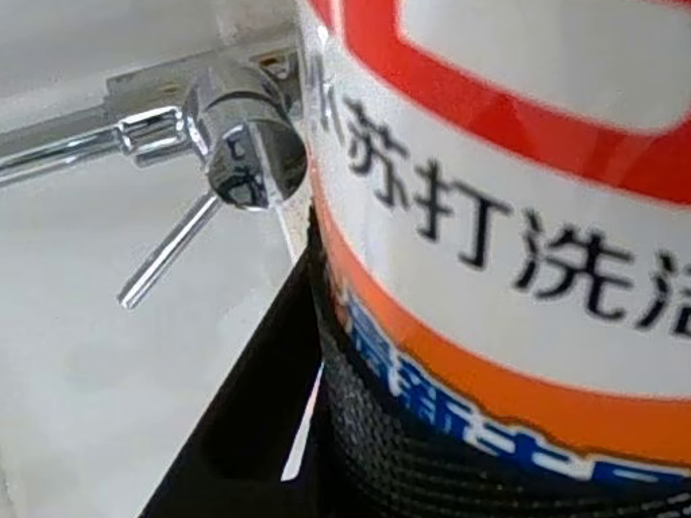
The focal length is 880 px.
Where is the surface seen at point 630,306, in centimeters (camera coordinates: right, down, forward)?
(1.9, 0.3, 5.6)

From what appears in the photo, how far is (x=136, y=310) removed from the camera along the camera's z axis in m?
0.586

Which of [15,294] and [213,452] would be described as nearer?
[213,452]

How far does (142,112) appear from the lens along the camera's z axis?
1.298 feet

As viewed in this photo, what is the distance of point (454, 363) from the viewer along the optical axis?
0.065 m

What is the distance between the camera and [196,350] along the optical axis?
61.8cm

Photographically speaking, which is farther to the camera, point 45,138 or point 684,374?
point 45,138

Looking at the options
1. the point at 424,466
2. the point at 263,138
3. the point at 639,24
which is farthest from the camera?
the point at 263,138

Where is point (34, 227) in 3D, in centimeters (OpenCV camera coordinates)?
(-17.4, -1.8, 53.5)

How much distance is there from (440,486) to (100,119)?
0.354m

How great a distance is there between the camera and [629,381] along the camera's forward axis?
0.194 feet

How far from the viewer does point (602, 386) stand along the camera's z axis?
0.060 meters

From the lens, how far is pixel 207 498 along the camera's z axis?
8.7 cm

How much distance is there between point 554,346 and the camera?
6.0 cm

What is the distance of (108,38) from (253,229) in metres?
0.151

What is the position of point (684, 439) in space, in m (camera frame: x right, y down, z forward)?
(0.025, 0.013, 0.062)

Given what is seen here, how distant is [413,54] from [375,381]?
0.099 feet

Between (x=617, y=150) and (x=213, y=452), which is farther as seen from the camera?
(x=213, y=452)

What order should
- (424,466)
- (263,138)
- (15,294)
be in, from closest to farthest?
1. (424,466)
2. (263,138)
3. (15,294)

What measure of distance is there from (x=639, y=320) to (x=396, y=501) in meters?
0.033

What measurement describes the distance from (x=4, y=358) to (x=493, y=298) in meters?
0.559

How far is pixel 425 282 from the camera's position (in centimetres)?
6.2
